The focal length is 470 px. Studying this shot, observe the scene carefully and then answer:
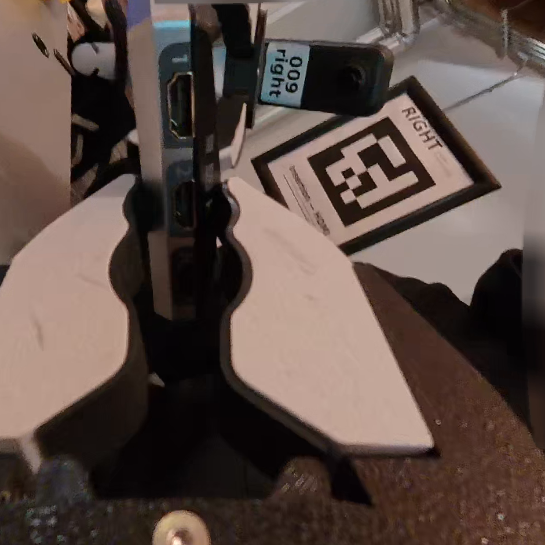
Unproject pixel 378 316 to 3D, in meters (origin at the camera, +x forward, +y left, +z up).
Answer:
(0.088, -0.018, -0.007)

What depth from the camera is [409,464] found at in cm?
6.8

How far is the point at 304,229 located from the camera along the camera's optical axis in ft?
0.348

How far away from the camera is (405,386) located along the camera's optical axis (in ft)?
0.253

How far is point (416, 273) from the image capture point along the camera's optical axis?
3114 millimetres

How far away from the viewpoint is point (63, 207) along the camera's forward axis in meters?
0.400

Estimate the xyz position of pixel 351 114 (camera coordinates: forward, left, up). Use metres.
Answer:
(0.311, -0.050, 0.106)

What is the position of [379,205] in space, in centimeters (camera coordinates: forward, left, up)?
(78.7, -16.5, 11.5)

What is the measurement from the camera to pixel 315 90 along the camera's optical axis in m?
0.311

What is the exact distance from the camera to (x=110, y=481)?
332 millimetres

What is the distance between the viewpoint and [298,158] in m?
0.843

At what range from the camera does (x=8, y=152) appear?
1.128 ft
